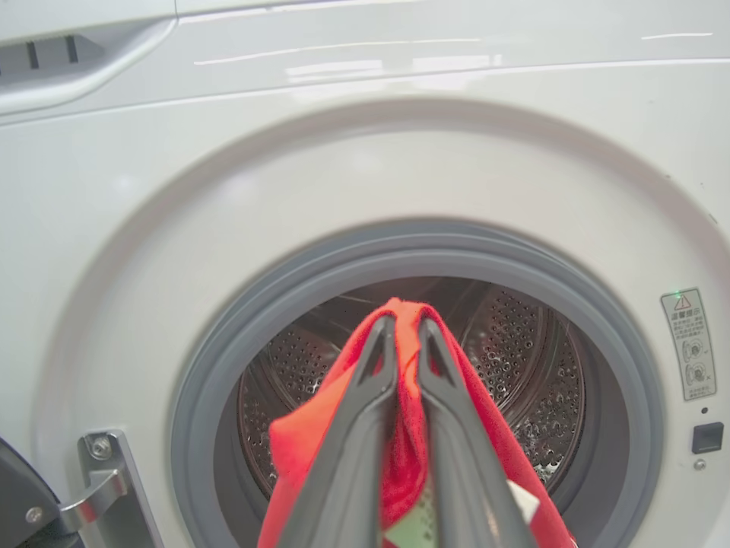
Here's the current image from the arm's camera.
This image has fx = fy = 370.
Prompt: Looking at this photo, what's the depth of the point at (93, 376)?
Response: roughly 248 mm

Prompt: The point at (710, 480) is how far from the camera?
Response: roughly 217 mm

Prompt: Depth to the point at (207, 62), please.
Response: roughly 197 mm

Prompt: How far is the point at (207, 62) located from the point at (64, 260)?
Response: roughly 134 mm

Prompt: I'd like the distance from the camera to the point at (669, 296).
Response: roughly 202 mm

